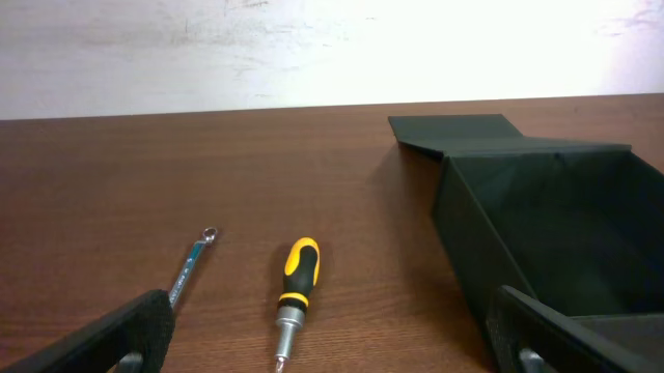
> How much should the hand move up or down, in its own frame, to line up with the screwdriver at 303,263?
down: 116 mm
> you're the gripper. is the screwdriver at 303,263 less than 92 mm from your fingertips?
no
